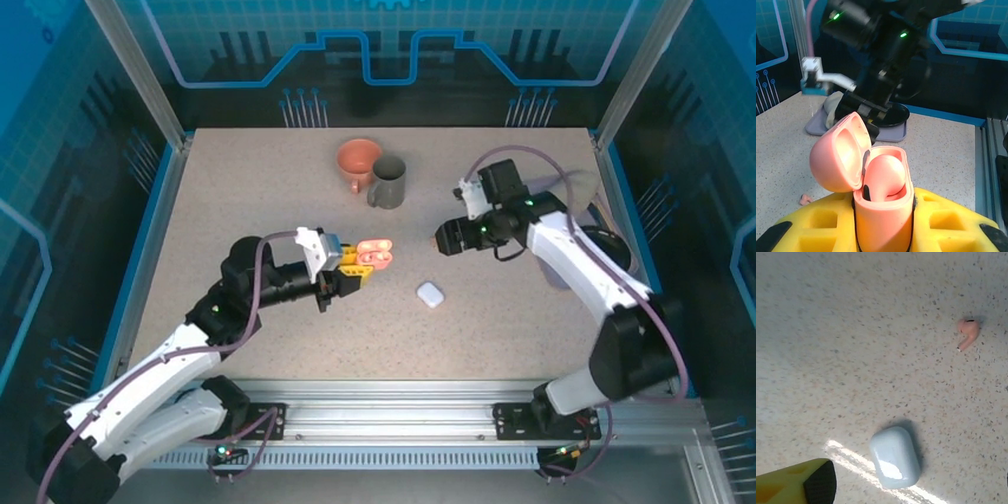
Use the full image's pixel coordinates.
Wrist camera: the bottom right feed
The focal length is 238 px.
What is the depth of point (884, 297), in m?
0.258
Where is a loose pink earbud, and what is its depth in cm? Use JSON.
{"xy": [968, 332], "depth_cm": 22.3}
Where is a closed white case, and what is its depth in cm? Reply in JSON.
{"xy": [895, 456], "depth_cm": 22.8}
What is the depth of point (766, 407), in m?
0.298
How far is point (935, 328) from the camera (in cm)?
24.2
